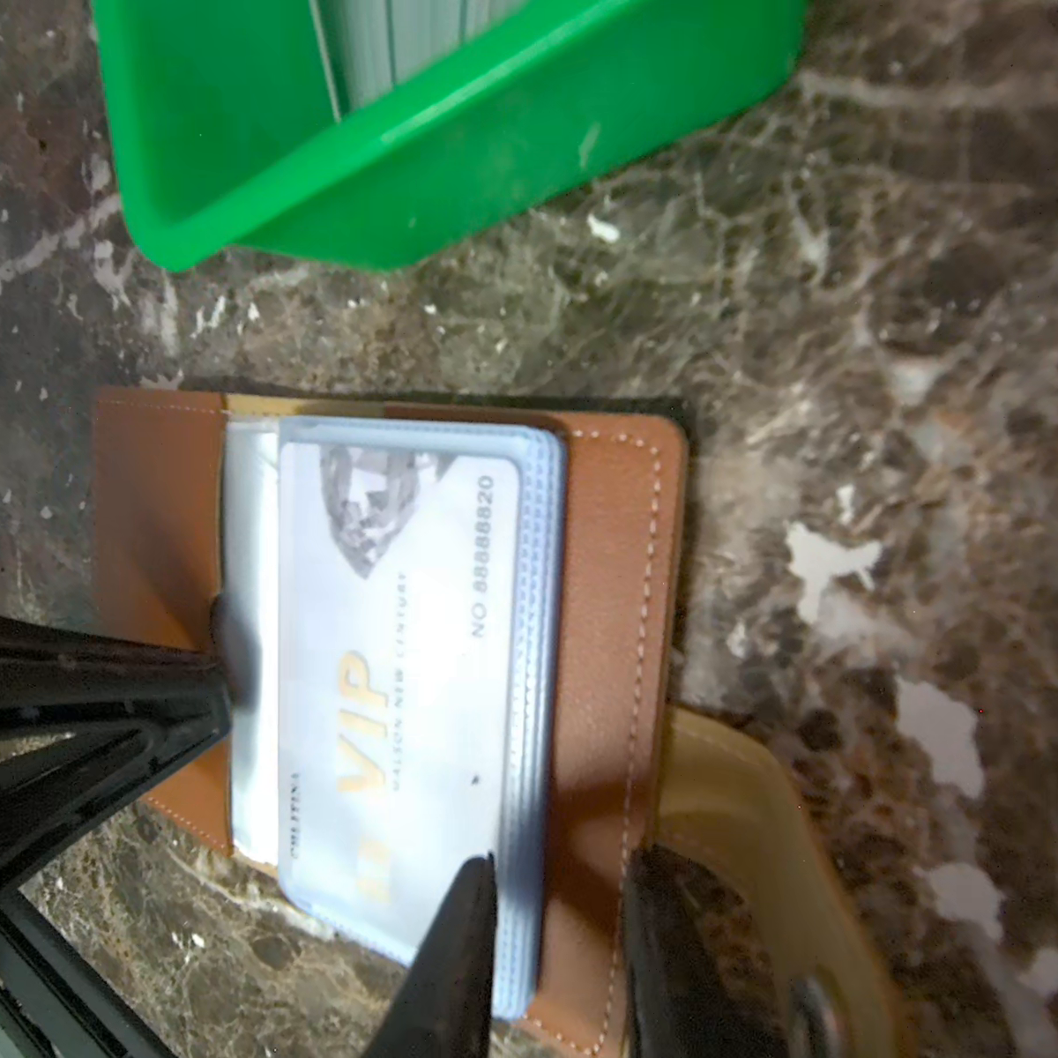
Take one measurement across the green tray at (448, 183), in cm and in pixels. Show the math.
True size ≈ 8.1 cm
Edge pixels: (110, 135), (683, 135)
Size in pixels = 683 - 110 = 573 px
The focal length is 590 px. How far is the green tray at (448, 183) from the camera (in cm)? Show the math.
Depth = focal length × true size / size in pixels = 590 × 8.1 / 573 = 8.3 cm
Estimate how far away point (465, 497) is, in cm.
9.7
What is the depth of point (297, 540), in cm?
11.6
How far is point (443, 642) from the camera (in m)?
0.103
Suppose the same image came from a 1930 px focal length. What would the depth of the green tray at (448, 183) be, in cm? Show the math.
Depth = focal length × true size / size in pixels = 1930 × 8.1 / 573 = 27.3 cm
